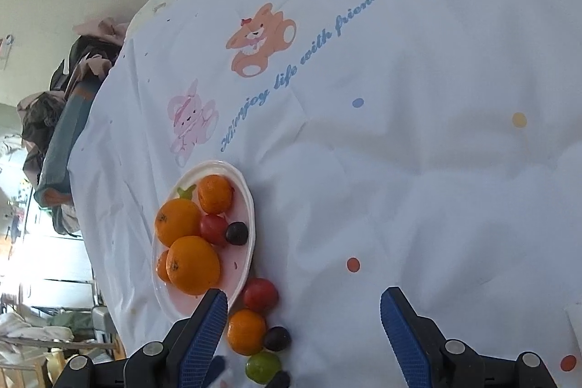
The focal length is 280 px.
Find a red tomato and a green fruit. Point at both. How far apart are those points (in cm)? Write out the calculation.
Red tomato: pixel (260, 292), depth: about 23.8 cm
Green fruit: pixel (263, 364), depth: about 21.9 cm
Difference in the image plane: about 6.2 cm
Depth difference = 23.8 - 21.9 = 1.9 cm
Distance = sqrt(difference in the image plane^2 + depth difference^2) = sqrt(6.2^2 + 1.9^2) = 6.5 cm
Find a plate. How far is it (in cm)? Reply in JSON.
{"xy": [177, 304], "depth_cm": 31.0}
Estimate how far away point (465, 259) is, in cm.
15.1
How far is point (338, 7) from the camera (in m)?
0.244
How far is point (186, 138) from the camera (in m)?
0.388
